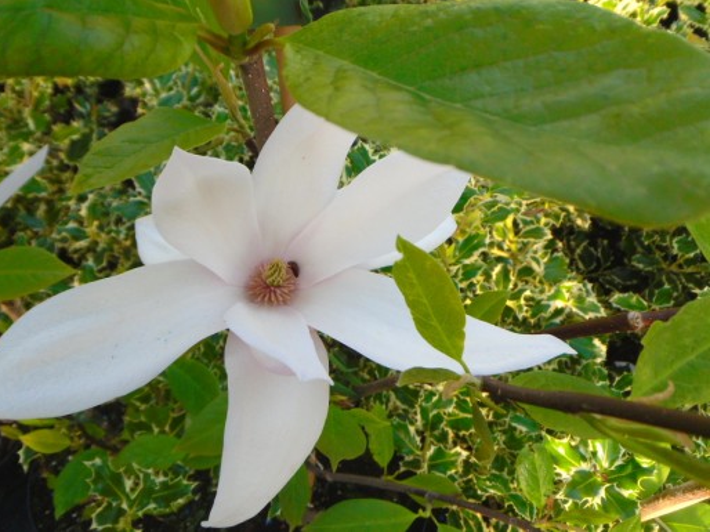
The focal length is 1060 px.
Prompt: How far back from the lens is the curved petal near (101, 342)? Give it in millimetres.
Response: 295

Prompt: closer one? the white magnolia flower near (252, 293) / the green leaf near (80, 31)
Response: green leaf

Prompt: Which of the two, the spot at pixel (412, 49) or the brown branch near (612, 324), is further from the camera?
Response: brown branch near (612, 324)

